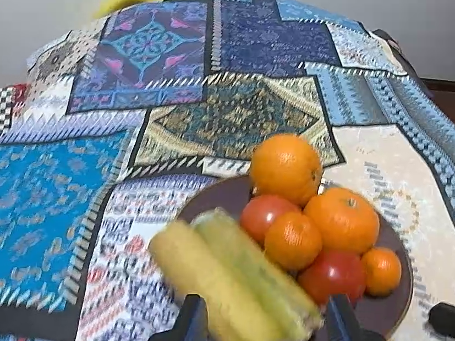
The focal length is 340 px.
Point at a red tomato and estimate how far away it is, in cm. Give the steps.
Location: (336, 270)
Opposite edges: (297, 279), (365, 275)
Apparent span = √((365 - 297)² + (279 - 275)²) = 68 px
Actual span ≈ 4.6 cm
Distance from the camera = focal length × actual span / apparent span = 340 × 4.6 / 68 = 23.0 cm
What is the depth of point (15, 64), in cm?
100.8
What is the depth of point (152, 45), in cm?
45.8
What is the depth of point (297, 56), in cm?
48.5
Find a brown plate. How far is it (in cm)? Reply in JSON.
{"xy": [382, 315], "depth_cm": 22.8}
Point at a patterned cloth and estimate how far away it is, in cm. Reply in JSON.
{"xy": [39, 196], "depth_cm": 28.9}
